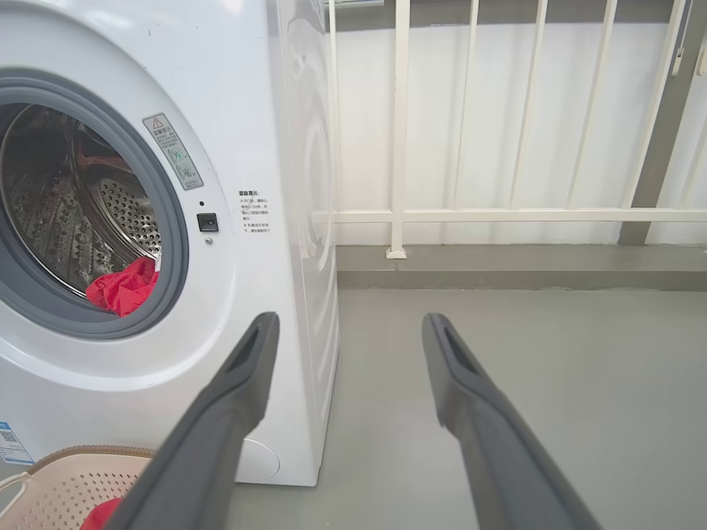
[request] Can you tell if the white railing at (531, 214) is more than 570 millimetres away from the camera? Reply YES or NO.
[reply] YES
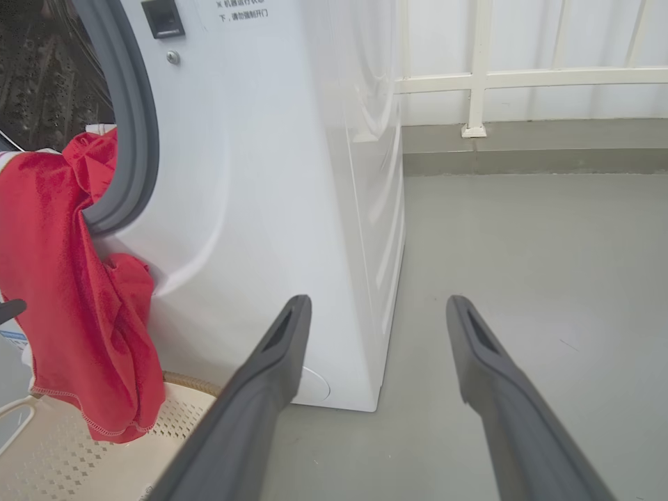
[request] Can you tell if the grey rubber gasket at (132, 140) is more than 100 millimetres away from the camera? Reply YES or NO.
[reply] YES
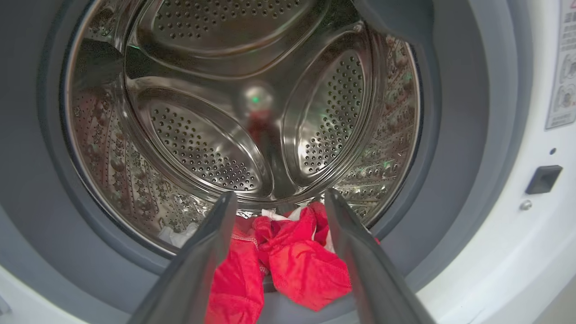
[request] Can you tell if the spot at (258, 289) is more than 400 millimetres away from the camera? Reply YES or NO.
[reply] NO
